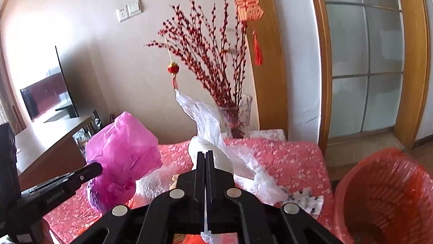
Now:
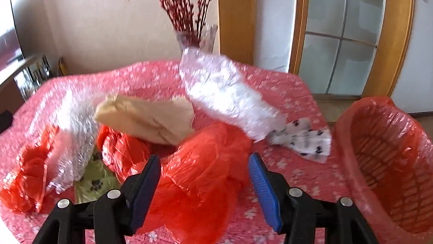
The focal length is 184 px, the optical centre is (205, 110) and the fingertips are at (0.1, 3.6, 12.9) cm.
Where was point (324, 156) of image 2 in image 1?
[316, 215]
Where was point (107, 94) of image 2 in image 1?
[168, 169]
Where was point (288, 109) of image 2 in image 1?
[299, 179]
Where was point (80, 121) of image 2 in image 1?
[151, 189]
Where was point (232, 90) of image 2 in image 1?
[254, 177]
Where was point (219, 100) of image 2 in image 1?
[246, 182]
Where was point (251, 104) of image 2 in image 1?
[265, 187]
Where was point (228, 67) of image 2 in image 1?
[253, 161]
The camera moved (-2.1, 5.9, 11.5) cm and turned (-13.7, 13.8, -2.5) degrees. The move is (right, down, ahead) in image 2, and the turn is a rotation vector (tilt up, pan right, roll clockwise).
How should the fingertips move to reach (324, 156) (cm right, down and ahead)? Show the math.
Same point in image 1: (316, 215)
Lens distortion: too large to triangulate
Depth ≈ 16.4 cm
Right of the camera ≈ 12.9 cm
Down from the camera ≈ 4.9 cm
Offset = (right, down, depth) − fingertips = (12.9, 4.9, 16.4) − (0.1, 3.6, 12.9) = (12.8, 1.3, 3.5) cm
If I closed now, would that point be between the fingertips? no
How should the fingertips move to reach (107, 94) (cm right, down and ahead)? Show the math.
Same point in image 1: (168, 169)
Lens distortion: too large to triangulate
Depth ≈ 28.5 cm
Right of the camera ≈ -16.8 cm
Down from the camera ≈ -2.8 cm
Offset = (right, down, depth) − fingertips = (-16.8, -2.8, 28.5) − (0.1, 3.6, 12.9) = (-16.9, -6.4, 15.6) cm
If I closed now, would that point be between the fingertips? no
